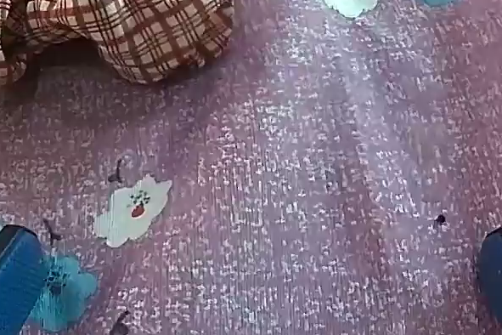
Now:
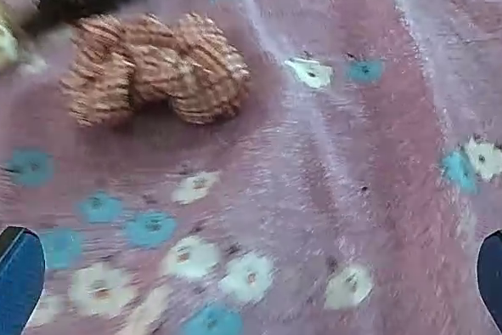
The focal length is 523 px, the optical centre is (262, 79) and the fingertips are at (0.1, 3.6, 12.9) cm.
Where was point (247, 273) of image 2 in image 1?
out of view
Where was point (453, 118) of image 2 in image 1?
out of view
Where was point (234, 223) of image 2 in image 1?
[195, 298]
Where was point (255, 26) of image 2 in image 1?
out of view
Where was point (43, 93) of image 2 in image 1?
out of view
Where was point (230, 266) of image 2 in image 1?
out of view
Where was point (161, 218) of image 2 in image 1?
[71, 270]
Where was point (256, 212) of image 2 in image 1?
[239, 275]
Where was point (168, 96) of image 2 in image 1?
[80, 37]
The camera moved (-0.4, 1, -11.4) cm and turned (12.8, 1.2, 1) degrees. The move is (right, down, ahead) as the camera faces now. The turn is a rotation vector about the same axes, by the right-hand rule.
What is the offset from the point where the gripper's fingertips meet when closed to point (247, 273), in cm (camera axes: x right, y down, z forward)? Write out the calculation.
In image 1: out of view, so can't triangulate
Depth ~ 18.2 cm
Right of the camera ~ -0.6 cm
Down from the camera ~ 7.1 cm
Offset = (right, down, depth) - fingertips = (-0.6, 7.1, 18.2) - (0.1, 3.6, 12.9) = (-0.7, 3.5, 5.3) cm
Between the fingers? no
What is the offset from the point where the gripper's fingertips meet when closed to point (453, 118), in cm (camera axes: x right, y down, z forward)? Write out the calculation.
In image 1: out of view, so can't triangulate
Depth ~ 25.2 cm
Right of the camera ~ 9.7 cm
Down from the camera ~ 2.0 cm
Offset = (right, down, depth) - fingertips = (9.7, 2.0, 25.2) - (0.1, 3.6, 12.9) = (9.6, -1.6, 12.3) cm
Between the fingers? no
